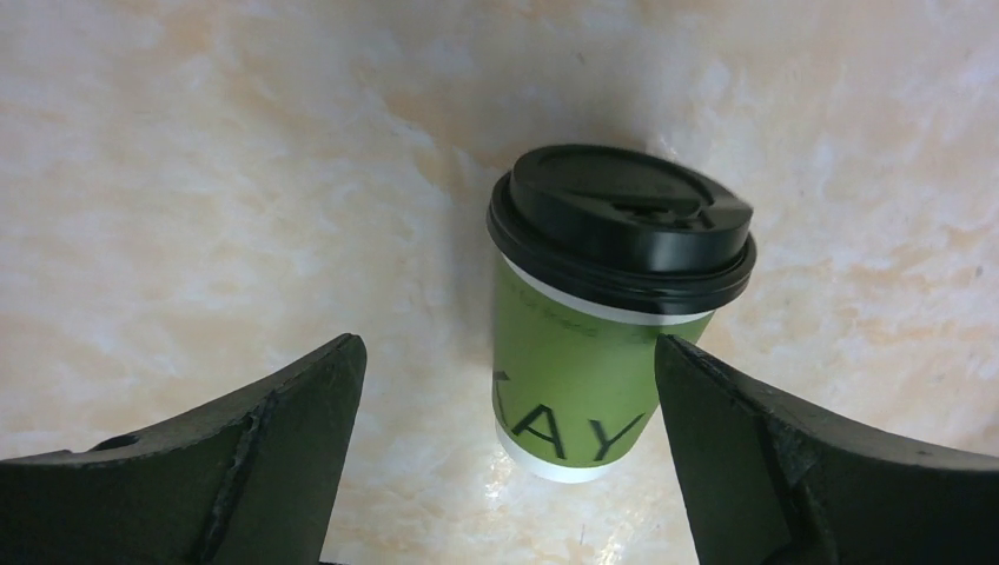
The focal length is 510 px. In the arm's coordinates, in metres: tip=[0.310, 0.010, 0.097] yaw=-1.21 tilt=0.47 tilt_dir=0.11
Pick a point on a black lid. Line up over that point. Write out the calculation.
Black lid: at (619, 226)
Spot straight below the gripper: (499, 312)
Error right in the image ≈ 0.031 m
Error up in the image ≈ 0.036 m
Image right, in the arm's axes = (cos(yaw), sin(yaw)) = (cos(-1.21), sin(-1.21)) = (0.353, -0.936)
Image up, in the arm's axes = (-sin(yaw), cos(yaw)) = (0.936, 0.353)
Move = error right · image right + error up · image up = 0.031 · (0.353, -0.936) + 0.036 · (0.936, 0.353) = (0.045, -0.016) m
New position = tip + move = (0.310, 0.010) + (0.045, -0.016) = (0.355, -0.006) m
Distance to move = √(0.045² + (-0.016)²) = 0.048 m
Lined up already (within 0.02 m)? 0.048 ≥ 0.02, so no
